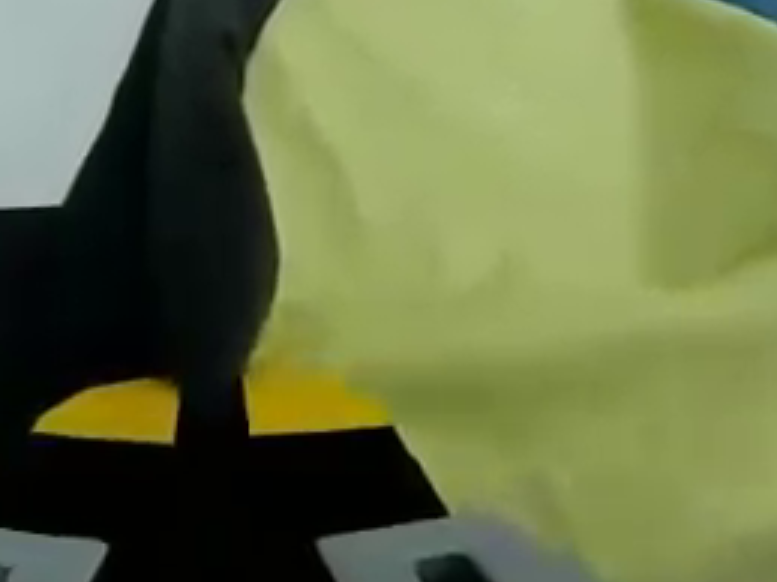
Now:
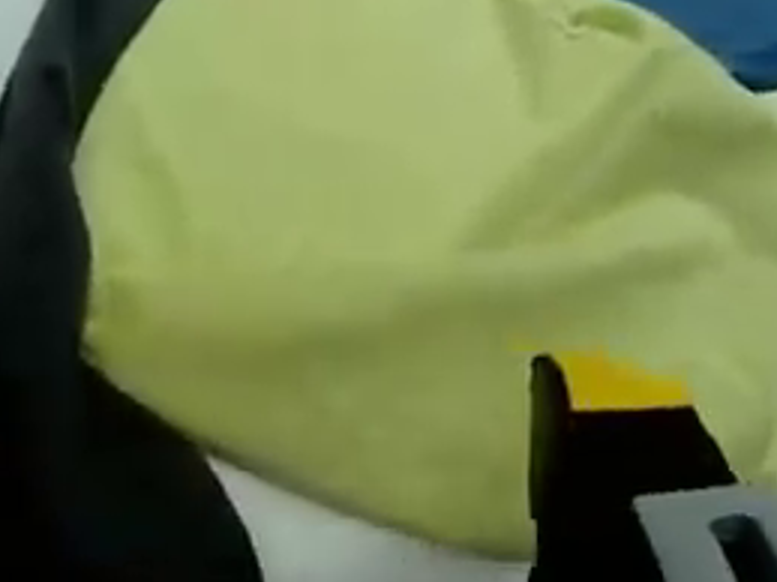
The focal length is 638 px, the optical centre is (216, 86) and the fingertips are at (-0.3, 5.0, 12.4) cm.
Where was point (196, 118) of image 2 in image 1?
[356, 98]
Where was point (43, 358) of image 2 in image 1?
[214, 380]
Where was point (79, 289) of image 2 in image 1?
[262, 302]
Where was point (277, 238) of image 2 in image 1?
[458, 255]
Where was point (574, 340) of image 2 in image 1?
[752, 400]
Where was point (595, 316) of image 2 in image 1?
[768, 377]
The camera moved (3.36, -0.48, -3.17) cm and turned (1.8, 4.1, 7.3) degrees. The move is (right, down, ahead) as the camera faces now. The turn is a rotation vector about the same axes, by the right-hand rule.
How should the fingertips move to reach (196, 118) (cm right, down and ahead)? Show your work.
Same point in image 1: (356, 98)
Lens distortion: small
Without the rotation = (356, 98) rotated by (-1.8, -4.1, -7.3) degrees = (311, 103)
Disparity in x = 311 - 196 = 115 px
Pixels from centre = 311 - 216 = 95 px
Depth = (focal length * move right - pixels from centre * move ahead) / disparity = (638 * 3.36 - 95 * (-3.17)) / 115 = (2143.68 - (-301.15)) / 115 = 2444.83 / 115 = 21.3 cm
Right of the camera = (x - centre x) * depth / focal length = (196 - 216) * 21.3 / 638 = -0.7 cm
Down from the camera = (y - centre y) * depth / focal length = (118 - 86) * 21.3 / 638 = 1.1 cm
Offset = (right, down, depth) - fingertips = (-0.7, 1.1, 21.3) - (-0.3, 5.0, 12.4) = (-0.4, -3.9, 8.9) cm
Would closing now pinch that exact spot? no
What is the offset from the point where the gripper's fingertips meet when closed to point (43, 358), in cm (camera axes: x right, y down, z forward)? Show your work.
Same point in image 1: (214, 380)
Lens distortion: too large to triangulate
Depth ~ 14.2 cm
Right of the camera ~ -4.2 cm
Down from the camera ~ 6.6 cm
Offset = (right, down, depth) - fingertips = (-4.2, 6.6, 14.2) - (-0.3, 5.0, 12.4) = (-3.9, 1.6, 1.8) cm
Would closing now pinch that exact spot? no
